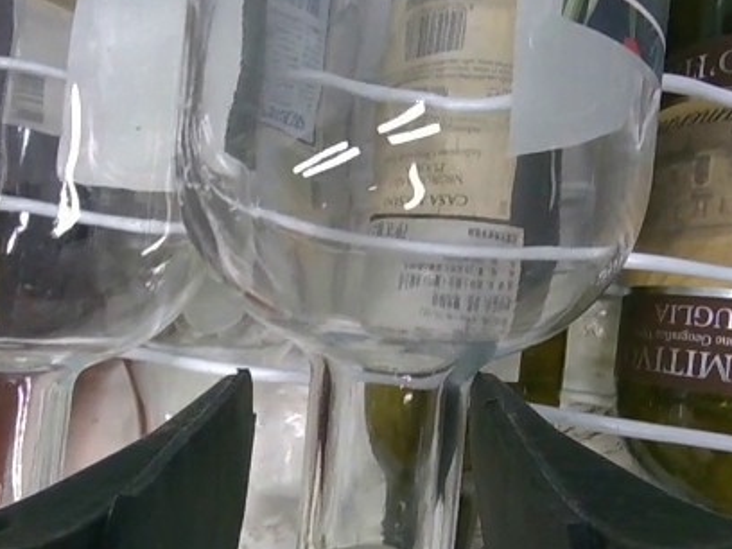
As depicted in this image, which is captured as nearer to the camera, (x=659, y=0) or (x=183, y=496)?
(x=183, y=496)

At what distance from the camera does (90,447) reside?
324mm

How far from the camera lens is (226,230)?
12.7cm

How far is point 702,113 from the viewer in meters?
0.201

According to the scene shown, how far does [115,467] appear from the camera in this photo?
0.316 feet

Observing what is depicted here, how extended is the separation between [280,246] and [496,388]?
0.155 ft

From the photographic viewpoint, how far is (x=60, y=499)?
85 millimetres

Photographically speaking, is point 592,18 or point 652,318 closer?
point 592,18

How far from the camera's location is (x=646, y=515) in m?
0.073

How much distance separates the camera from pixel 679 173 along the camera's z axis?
0.204 m

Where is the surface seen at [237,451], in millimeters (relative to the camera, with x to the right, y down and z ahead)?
(-24, 33, 130)

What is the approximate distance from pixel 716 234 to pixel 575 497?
13.9 centimetres

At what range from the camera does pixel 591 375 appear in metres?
0.270

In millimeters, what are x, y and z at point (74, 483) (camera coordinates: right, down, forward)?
(-38, 27, 91)

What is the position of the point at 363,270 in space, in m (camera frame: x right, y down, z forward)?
(0.000, -0.001, 0.121)

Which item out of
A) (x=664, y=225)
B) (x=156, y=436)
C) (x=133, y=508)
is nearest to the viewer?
(x=133, y=508)

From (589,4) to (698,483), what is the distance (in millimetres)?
154

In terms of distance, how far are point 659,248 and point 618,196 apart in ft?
0.301

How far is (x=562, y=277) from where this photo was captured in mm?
124

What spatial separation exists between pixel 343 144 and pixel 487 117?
24 millimetres

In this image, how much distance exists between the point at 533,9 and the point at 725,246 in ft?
0.360

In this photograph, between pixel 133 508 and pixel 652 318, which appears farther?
pixel 652 318

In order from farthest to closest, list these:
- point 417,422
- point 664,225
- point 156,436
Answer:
point 664,225, point 417,422, point 156,436
